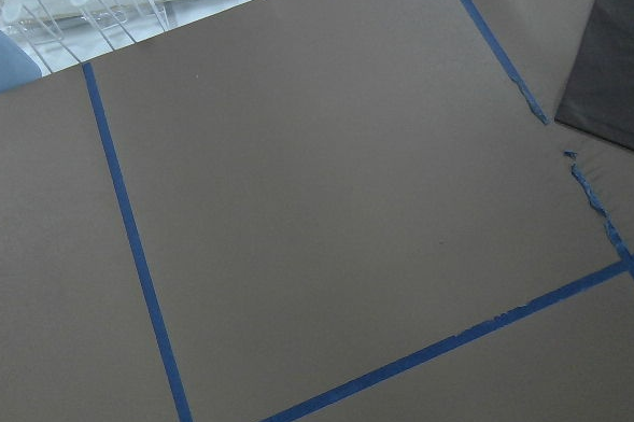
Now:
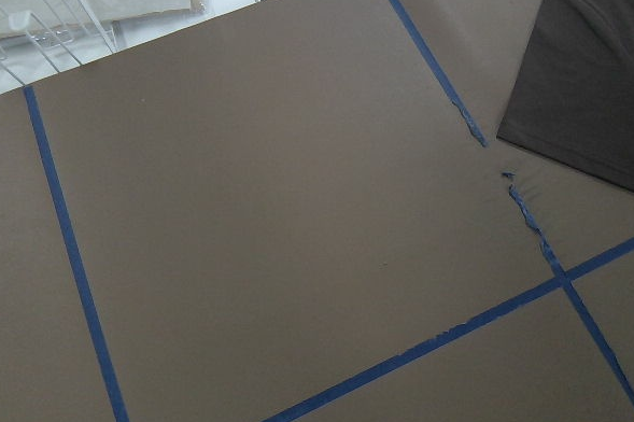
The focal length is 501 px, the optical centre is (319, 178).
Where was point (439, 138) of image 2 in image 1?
[497, 115]
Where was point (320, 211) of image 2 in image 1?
[373, 188]
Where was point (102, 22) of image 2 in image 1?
[156, 2]
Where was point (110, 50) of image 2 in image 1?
[163, 28]
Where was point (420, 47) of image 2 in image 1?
[477, 23]
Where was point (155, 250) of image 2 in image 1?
[209, 224]
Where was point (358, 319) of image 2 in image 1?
[413, 297]
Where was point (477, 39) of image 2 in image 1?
[537, 14]
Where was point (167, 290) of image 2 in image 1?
[221, 263]
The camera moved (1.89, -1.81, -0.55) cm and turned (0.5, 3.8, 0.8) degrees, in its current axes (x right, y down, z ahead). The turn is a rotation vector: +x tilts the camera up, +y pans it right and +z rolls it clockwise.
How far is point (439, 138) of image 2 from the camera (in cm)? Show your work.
In image 1: (497, 115)
Lens distortion: small
Corrected for the turn = (497, 115) rotated by (-0.5, -3.8, -0.8) degrees = (459, 119)
Disparity in x = 459 - 439 = 20 px
Pixels from centre = 459 - 319 = 140 px
Depth = (focal length × move right - pixels from centre × move ahead) / disparity = (501 × 1.89 - 140 × (-0.55)) / 20 = (946.89 - (-77)) / 20 = 1023.89 / 20 = 51.2 cm
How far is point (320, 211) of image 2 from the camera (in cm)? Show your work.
In image 1: (373, 188)
Lens distortion: small
Corrected for the turn = (373, 188) rotated by (-0.5, -3.8, -0.8) degrees = (340, 192)
Disparity in x = 340 - 320 = 20 px
Pixels from centre = 340 - 319 = 21 px
Depth = (focal length × move right - pixels from centre × move ahead) / disparity = (501 × 1.89 - 21 × (-0.55)) / 20 = (946.89 - (-11.55)) / 20 = 958.44 / 20 = 47.9 cm
